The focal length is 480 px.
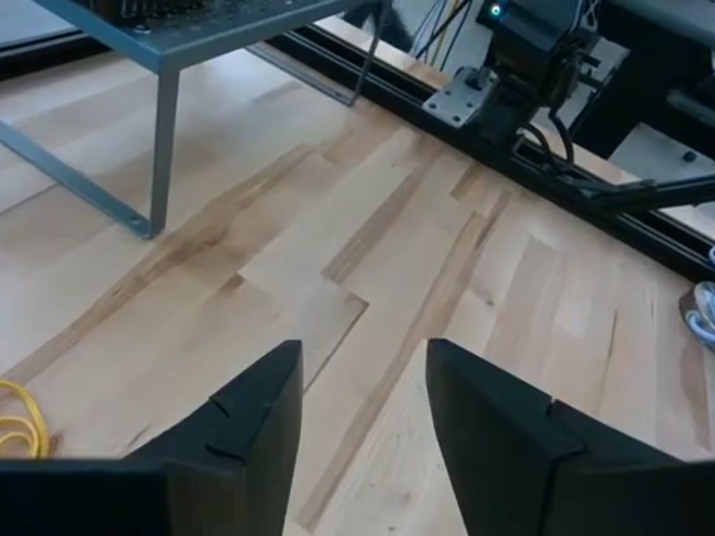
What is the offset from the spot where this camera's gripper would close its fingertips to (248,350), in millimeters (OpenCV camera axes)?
(-69, 30, 179)

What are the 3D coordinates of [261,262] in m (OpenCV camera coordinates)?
(-0.069, -0.004, 0.340)

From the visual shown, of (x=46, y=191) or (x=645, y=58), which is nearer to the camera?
(x=46, y=191)

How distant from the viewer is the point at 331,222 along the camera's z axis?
0.395 m

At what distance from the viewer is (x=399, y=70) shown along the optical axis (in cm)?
59.2

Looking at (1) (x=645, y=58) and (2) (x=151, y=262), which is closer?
(2) (x=151, y=262)

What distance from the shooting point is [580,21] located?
0.453 m

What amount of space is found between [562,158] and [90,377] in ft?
1.720

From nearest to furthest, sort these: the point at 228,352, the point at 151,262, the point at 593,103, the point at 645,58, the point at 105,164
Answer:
the point at 228,352 < the point at 151,262 < the point at 105,164 < the point at 645,58 < the point at 593,103

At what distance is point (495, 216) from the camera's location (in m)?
0.479

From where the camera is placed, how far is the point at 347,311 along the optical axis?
336mm

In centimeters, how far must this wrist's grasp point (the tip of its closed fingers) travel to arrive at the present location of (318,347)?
20.2

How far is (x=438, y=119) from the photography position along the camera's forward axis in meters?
0.541

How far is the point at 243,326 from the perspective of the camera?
0.982 ft

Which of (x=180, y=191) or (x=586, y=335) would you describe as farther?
(x=586, y=335)

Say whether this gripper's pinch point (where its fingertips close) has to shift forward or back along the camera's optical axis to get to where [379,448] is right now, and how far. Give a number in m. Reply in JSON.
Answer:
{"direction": "forward", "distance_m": 0.165}

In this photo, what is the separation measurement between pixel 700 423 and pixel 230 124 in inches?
17.96

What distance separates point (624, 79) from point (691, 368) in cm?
53.3

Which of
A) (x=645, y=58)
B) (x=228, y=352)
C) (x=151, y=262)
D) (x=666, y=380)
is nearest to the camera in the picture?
(x=228, y=352)

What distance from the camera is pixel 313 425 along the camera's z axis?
0.271 m

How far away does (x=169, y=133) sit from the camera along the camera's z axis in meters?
0.273

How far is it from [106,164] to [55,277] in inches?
4.55

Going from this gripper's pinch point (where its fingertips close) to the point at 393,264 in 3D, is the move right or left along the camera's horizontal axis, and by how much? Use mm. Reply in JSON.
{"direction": "right", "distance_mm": 26}

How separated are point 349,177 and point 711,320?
347 millimetres

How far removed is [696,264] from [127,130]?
1.826 feet

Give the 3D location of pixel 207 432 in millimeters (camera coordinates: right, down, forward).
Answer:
(-20, 22, 62)

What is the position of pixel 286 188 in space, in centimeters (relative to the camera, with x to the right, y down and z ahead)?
(-6.0, -6.7, 40.7)
